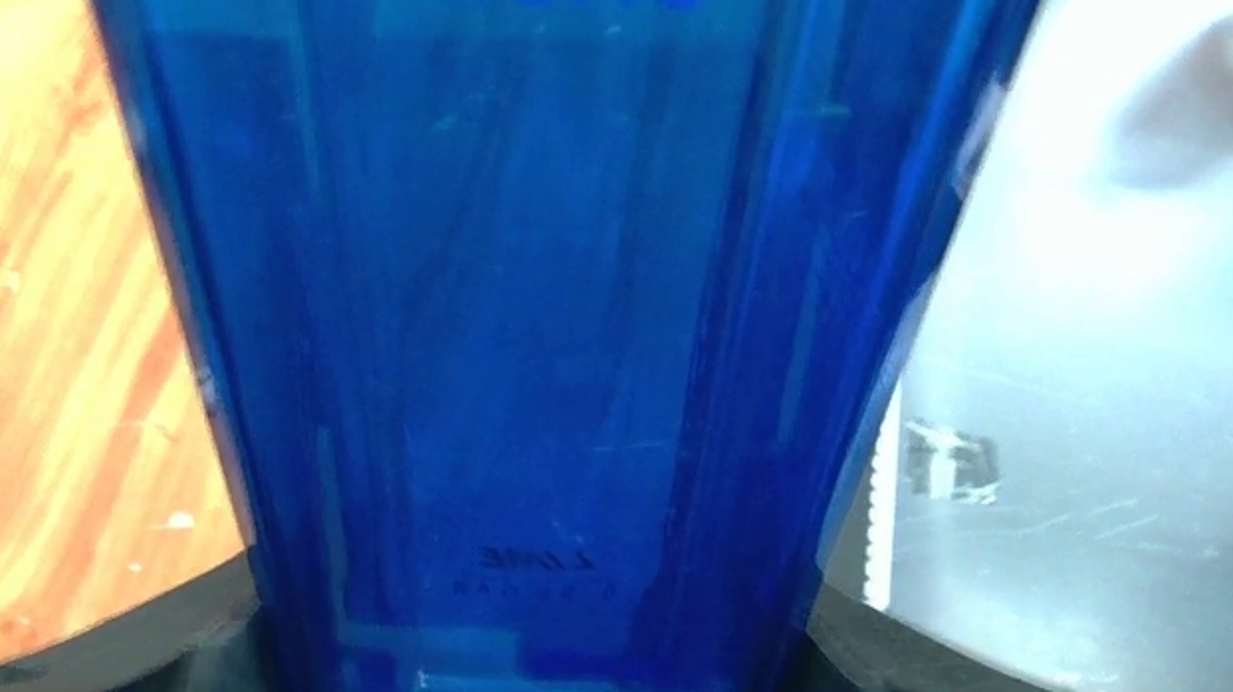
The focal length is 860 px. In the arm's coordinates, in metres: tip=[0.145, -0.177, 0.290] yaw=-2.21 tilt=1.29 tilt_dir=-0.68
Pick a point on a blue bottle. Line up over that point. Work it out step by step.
Blue bottle: pixel (560, 171)
Going straight down, the gripper lands at: (532, 529)
Offset right in the image ≈ -0.010 m, after correcting for the viewing angle (in raw pixels, the point is right of the landing spot)
Offset up in the image ≈ -0.002 m
Image right, in the arm's axes = (cos(yaw), sin(yaw)) = (cos(-2.21), sin(-2.21)) = (-0.597, -0.803)
Image up, in the arm's axes = (-sin(yaw), cos(yaw)) = (0.803, -0.597)
Move = offset right × image right + offset up × image up = -0.010 × (-0.597, -0.803) + (-0.002) × (0.803, -0.597) = (0.004, 0.009) m
Goal = tip + move = (0.145, -0.177) + (0.004, 0.009) = (0.149, -0.168) m
Distance to move = √(0.004² + 0.009²) = 0.010 m
Lined up to begin with (within 0.02 m)? 0.010 < 0.02, so yes
